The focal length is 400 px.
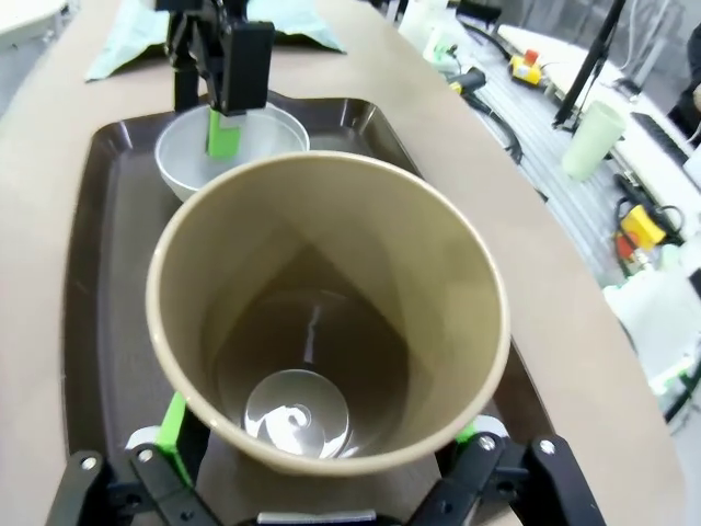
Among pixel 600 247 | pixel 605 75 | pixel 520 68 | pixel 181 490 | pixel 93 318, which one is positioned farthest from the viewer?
pixel 605 75

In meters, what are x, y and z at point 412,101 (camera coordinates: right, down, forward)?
(0.088, -0.213, 0.464)

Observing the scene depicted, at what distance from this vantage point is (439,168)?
1.289ft

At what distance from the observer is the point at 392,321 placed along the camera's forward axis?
0.487 ft

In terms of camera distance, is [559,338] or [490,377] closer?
[490,377]

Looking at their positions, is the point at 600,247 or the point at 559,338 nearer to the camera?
the point at 559,338

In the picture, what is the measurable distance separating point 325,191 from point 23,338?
0.259m

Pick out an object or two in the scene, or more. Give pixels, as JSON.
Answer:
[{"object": "tall tan handleless tumbler", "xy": [328, 317]}]

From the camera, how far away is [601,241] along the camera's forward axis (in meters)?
0.604

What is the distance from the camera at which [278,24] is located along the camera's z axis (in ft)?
1.706

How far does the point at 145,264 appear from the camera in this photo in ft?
0.884

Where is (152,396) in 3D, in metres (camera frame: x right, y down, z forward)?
(-0.117, 0.077, 0.219)

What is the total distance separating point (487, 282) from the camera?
9.7cm

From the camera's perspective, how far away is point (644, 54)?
2002mm

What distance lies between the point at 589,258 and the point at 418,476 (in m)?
0.529

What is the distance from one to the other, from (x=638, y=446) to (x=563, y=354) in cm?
11.3

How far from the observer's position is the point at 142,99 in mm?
389

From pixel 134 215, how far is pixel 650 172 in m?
1.002
